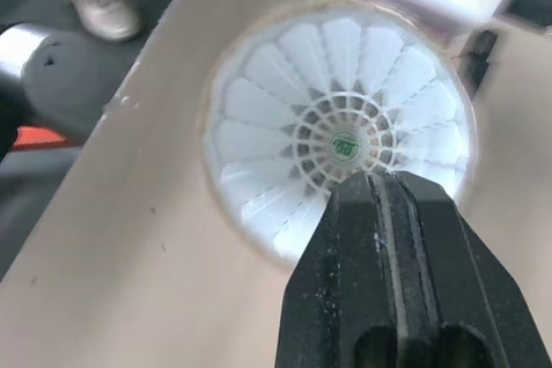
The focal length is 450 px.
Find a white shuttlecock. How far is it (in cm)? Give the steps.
Position in the image: (337, 92)
Opposite edges: (210, 172), (454, 75)
Span in the image = √((454 − 210)² + (172 − 75)²) = 263 px
Actual span ≈ 7.4 cm
Depth = focal length × actual span ÷ span in the image = 450 × 7.4 ÷ 263 = 12.7 cm
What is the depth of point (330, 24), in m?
0.128
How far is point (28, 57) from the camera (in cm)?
33.6
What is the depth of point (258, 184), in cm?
13.3
